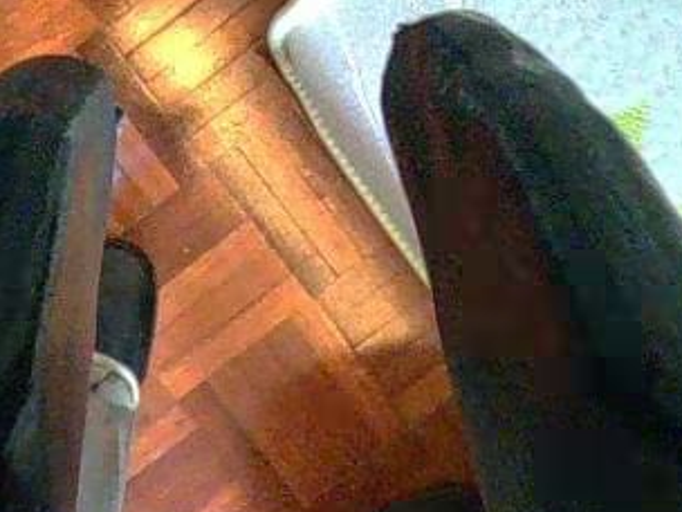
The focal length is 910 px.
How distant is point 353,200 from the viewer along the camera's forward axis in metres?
0.70

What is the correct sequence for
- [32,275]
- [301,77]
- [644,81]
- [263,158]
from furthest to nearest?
[263,158]
[301,77]
[644,81]
[32,275]

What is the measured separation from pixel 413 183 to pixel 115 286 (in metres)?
0.57

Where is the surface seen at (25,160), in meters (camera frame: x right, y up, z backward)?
(-0.025, 0.007, -0.068)

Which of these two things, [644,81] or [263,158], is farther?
[263,158]

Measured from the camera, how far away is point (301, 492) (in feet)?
2.42

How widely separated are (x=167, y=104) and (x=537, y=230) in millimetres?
623

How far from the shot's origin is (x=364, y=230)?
2.321ft

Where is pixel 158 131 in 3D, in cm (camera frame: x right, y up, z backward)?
(-13.8, 9.3, -66.8)

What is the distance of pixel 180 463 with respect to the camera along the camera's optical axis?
0.72 metres

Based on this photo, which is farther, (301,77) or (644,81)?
(301,77)

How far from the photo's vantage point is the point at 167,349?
2.302 feet

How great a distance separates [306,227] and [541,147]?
0.63m

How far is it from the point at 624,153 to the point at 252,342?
649 millimetres

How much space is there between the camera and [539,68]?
0.08m

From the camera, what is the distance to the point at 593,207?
0.07 meters

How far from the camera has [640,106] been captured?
0.21 meters

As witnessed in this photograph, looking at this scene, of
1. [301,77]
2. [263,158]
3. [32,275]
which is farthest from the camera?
[263,158]

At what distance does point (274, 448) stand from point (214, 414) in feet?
0.18

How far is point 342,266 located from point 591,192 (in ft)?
2.11

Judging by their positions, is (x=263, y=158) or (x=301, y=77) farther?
(x=263, y=158)

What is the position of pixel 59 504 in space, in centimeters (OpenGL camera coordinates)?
(-2.2, -1.9, -7.2)

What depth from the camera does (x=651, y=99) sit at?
20.5 cm
